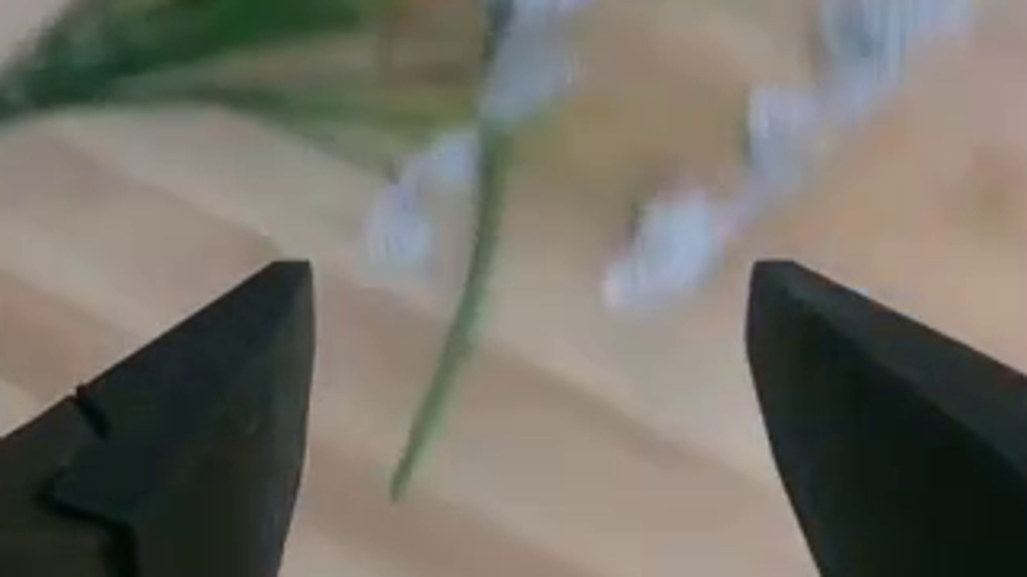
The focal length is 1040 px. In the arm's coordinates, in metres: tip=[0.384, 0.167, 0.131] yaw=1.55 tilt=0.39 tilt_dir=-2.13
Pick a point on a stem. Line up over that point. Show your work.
Stem: at (467, 323)
Where the gripper would land: (708, 127)
Offset right in the picture ≈ -0.058 m
Offset up in the picture ≈ -0.054 m
Picture right, in the arm's axes = (cos(yaw), sin(yaw)) = (cos(1.55), sin(1.55)) = (0.021, 1.000)
Picture up, in the arm's axes = (-sin(yaw), cos(yaw)) = (-1.000, 0.021)
Move = offset right · picture right + offset up · picture up = -0.058 · (0.021, 1.000) + (-0.054) · (-1.000, 0.021) = (0.053, -0.059) m
New position = tip + move = (0.384, 0.167) + (0.053, -0.059) = (0.437, 0.108) m
Distance to move = √(0.053² + (-0.059)²) = 0.079 m
Already lined up (within 0.02 m)? 0.079 ≥ 0.02, so no
